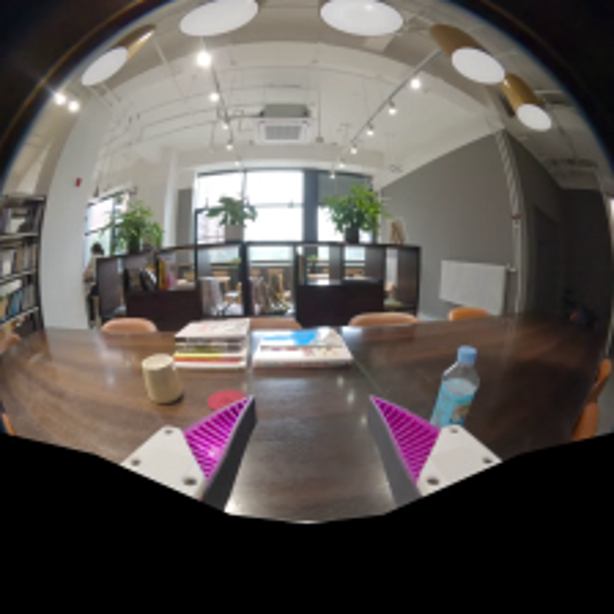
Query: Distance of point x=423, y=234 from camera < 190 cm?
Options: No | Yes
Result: No
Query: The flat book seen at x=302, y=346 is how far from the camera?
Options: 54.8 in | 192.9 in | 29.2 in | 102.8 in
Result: 29.2 in
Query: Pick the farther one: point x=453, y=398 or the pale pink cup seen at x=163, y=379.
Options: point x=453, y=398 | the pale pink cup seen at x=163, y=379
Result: the pale pink cup seen at x=163, y=379
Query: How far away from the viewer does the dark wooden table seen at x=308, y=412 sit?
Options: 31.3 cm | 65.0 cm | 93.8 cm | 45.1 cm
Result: 45.1 cm
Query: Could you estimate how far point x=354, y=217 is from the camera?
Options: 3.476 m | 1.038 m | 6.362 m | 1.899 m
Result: 1.899 m
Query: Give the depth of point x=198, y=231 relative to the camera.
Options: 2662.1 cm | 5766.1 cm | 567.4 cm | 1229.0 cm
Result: 567.4 cm
